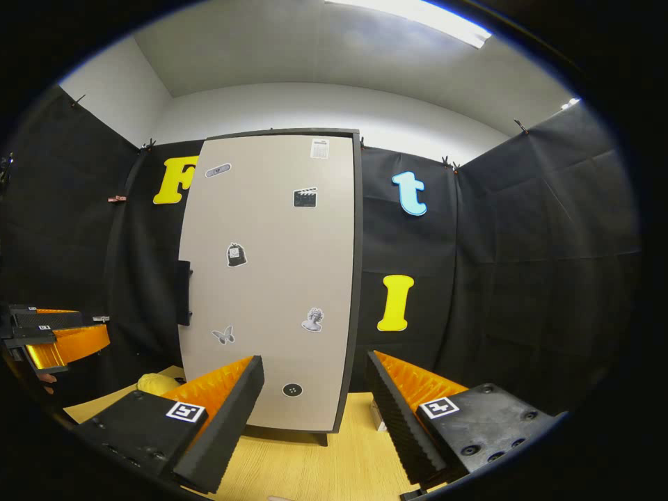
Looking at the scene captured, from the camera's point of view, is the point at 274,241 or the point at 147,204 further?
the point at 147,204

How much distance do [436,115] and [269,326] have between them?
191.9 centimetres

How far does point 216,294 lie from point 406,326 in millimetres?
882

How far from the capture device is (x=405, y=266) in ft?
3.258

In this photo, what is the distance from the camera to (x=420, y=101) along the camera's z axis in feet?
4.433

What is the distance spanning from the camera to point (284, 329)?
1.141 ft

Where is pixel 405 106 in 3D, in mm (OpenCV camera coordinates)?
(571, -1212, 1281)

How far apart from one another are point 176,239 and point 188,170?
38.8 cm

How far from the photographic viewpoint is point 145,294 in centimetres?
71.6

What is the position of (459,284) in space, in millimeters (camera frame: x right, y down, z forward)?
(633, 184, 979)

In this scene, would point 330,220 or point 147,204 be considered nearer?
point 330,220

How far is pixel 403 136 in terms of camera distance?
3.863 feet

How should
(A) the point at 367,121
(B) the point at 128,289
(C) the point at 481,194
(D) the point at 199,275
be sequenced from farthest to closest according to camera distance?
(A) the point at 367,121 > (C) the point at 481,194 > (B) the point at 128,289 > (D) the point at 199,275

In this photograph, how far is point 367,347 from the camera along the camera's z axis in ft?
3.037

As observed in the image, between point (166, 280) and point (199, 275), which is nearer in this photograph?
point (199, 275)

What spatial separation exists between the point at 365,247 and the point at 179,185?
92.7 cm

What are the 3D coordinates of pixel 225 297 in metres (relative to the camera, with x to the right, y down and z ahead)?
(-0.187, 0.092, 0.343)

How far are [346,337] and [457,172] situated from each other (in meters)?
1.232

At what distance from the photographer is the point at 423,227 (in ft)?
3.393

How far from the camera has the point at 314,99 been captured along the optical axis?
3.753 feet

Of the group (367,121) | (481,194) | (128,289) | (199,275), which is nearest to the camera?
(199,275)

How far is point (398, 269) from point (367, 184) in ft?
1.581

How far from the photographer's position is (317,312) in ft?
1.175
